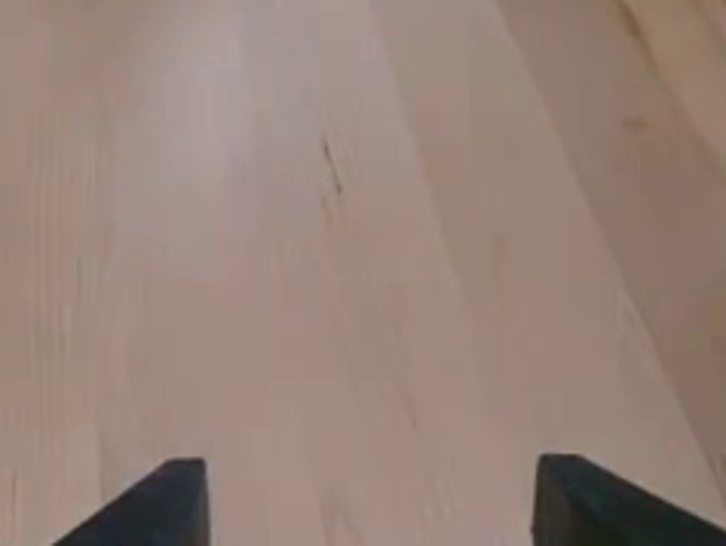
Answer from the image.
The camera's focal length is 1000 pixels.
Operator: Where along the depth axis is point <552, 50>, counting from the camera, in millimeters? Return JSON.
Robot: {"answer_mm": 355}
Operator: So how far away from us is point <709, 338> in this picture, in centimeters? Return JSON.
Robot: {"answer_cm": 27.0}
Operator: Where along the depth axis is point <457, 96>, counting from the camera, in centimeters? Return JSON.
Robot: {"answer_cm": 32.6}
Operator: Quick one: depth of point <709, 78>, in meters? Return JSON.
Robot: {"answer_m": 0.359}
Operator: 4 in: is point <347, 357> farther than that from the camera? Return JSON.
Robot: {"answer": true}
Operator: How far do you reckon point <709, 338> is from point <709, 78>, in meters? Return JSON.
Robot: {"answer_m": 0.125}
